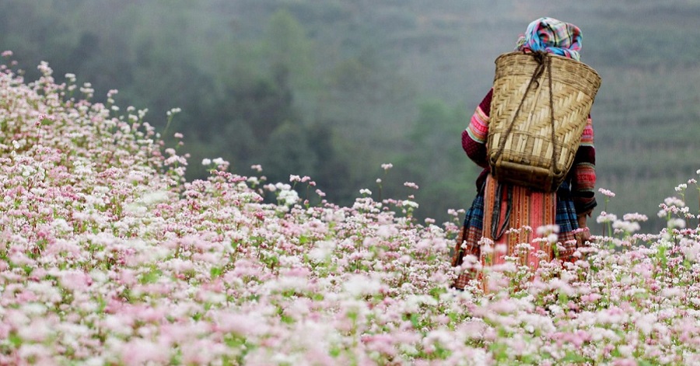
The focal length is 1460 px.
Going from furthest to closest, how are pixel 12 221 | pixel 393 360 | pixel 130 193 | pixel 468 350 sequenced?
1. pixel 130 193
2. pixel 12 221
3. pixel 393 360
4. pixel 468 350

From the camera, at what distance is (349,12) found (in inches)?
2206

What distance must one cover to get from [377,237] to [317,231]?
419 mm

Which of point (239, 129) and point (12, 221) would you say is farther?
point (239, 129)

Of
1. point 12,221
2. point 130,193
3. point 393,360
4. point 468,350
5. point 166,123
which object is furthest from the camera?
point 166,123

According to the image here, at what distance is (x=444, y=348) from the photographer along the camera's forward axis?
20.9ft

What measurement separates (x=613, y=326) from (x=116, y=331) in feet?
8.82

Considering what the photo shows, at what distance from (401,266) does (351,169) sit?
112 feet

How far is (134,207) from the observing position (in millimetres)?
8195

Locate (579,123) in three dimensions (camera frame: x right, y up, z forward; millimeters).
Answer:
(1522, 393, 9695)

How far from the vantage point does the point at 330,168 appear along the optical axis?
43344 mm

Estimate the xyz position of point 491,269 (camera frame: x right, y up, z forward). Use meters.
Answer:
(0.75, -0.45, 7.68)

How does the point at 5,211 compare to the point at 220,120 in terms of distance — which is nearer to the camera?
the point at 5,211

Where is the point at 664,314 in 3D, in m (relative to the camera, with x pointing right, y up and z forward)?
(1.67, -0.70, 7.74)

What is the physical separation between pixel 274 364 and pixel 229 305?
1613 mm

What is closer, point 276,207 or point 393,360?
point 393,360

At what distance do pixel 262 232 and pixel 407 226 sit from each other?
12.6 feet

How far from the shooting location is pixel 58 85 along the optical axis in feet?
57.0

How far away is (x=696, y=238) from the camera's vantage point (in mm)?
10664

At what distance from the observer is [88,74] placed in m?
45.0

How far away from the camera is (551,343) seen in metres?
7.42

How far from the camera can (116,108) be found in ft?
51.4

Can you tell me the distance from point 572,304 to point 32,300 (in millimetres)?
2773
